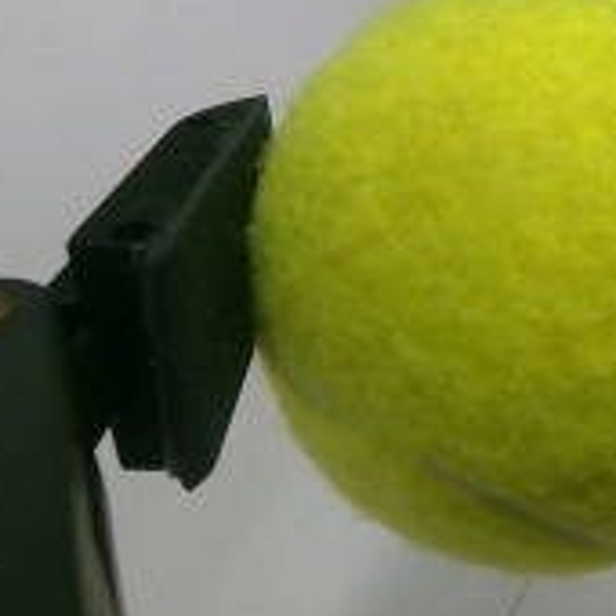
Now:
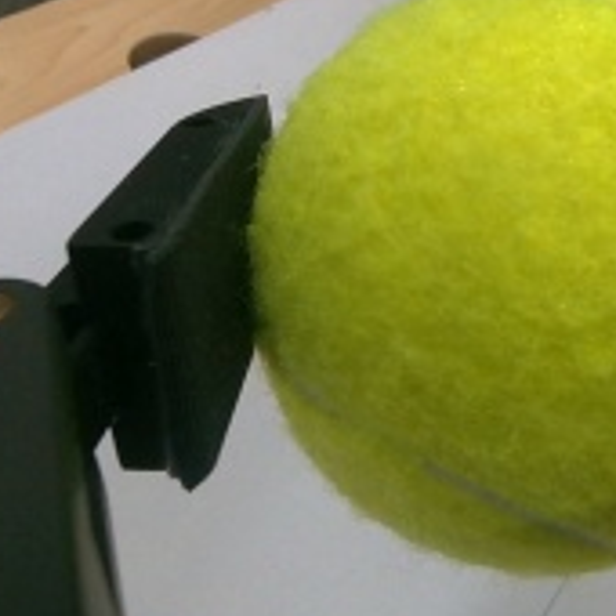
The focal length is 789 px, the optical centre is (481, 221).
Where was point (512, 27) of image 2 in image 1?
moved
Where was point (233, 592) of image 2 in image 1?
[155, 560]
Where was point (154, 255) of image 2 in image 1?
on the gripper
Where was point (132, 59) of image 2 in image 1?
out of view
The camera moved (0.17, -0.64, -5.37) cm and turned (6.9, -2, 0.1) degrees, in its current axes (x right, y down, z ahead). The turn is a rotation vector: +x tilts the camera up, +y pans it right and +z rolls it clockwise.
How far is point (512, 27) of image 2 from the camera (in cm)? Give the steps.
In image 1: it moved, so can't triangulate
Estimated depth ~ 8.2 cm
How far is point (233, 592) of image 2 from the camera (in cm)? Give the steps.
In image 1: (155, 560)
Lens distortion: small
Without the rotation = (155, 560) rotated by (-6.9, 2, -0.1) degrees = (169, 674)
Disparity in y = 674 - 592 = 82 px
Pixels from centre = 674 - 221 = 453 px
Depth = (focal length * move down - pixels from centre * move ahead) / disparity = (789 * (-0.64) - 453 * (-5.37)) / 82 = (-504.96 - (-2432.61)) / 82 = 1927.65 / 82 = 23.5 cm
